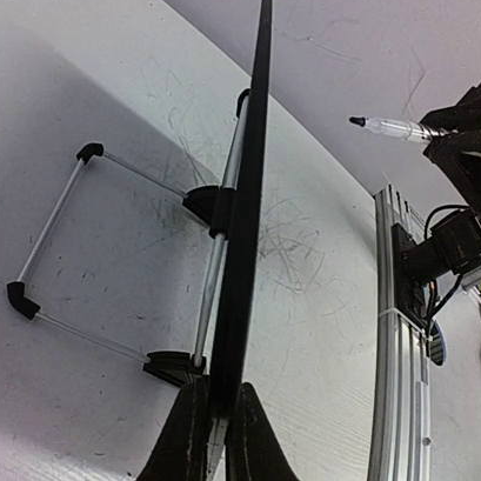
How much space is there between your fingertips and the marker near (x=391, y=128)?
14.4 cm
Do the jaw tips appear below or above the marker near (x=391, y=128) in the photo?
below
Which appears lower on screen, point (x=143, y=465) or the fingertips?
point (x=143, y=465)
